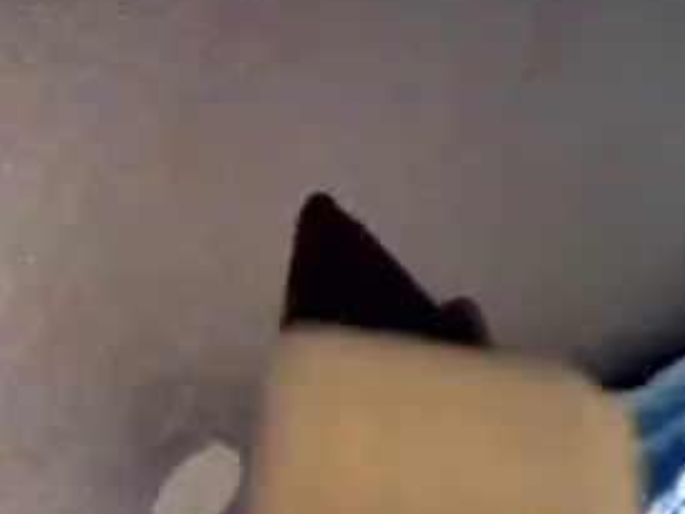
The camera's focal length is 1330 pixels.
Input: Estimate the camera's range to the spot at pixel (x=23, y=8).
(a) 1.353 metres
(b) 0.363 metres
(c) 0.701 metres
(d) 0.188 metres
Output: d
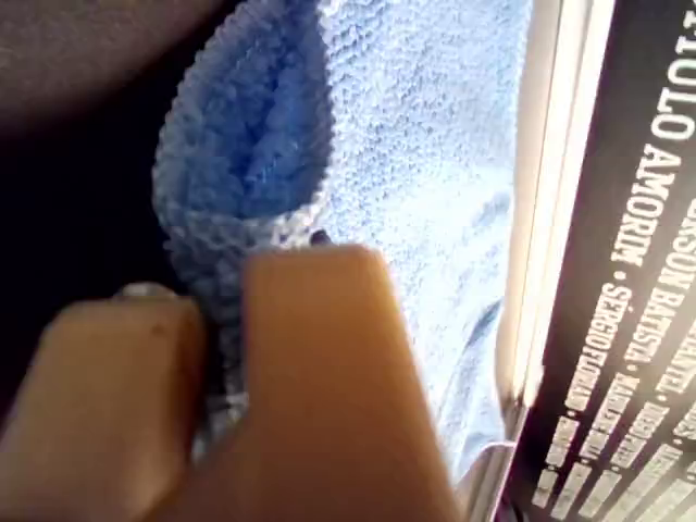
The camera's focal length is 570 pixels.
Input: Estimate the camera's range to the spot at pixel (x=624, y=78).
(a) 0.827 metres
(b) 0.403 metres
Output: b
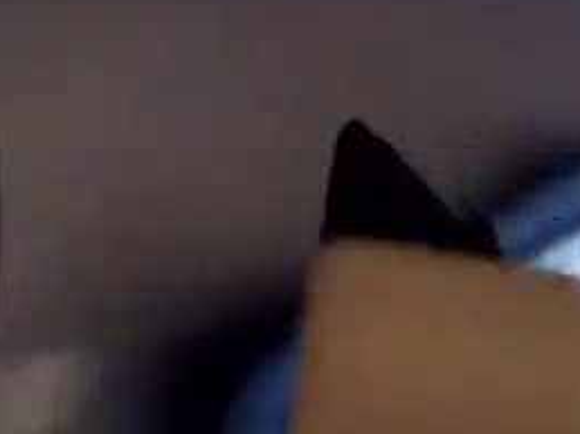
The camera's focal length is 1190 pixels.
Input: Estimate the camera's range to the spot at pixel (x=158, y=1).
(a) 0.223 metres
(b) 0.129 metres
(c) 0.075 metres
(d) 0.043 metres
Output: a
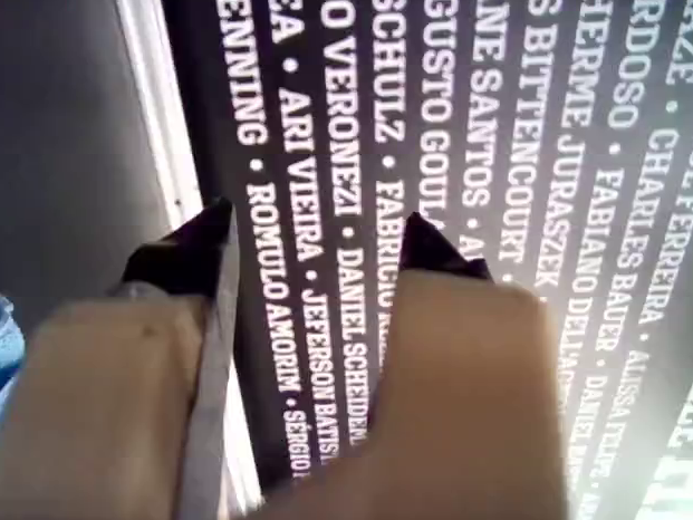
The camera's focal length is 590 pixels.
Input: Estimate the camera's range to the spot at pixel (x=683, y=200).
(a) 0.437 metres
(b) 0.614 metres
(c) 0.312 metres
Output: b
